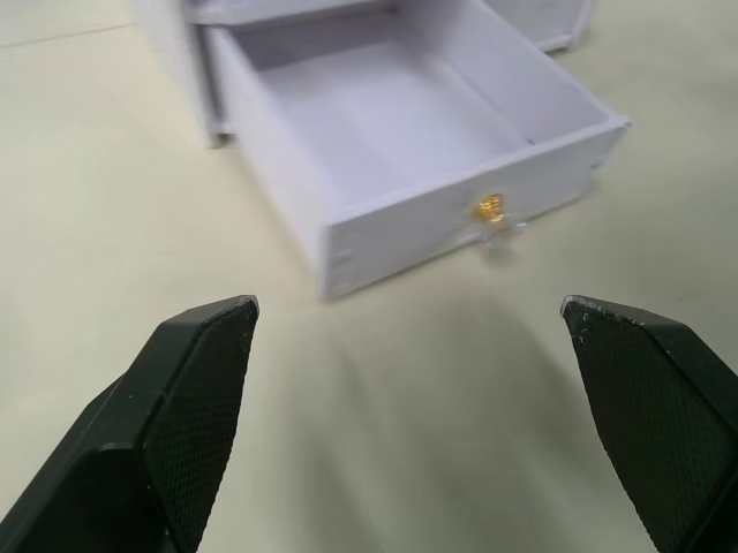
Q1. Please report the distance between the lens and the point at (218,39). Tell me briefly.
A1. Roughly 18.8 cm.

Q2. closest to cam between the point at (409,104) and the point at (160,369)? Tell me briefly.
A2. The point at (160,369), it seems.

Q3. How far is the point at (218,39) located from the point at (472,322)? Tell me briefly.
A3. The distance is about 15.8 cm.

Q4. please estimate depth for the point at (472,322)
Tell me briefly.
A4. Looks like 18.7 cm.

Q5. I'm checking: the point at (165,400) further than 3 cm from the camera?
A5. Yep.

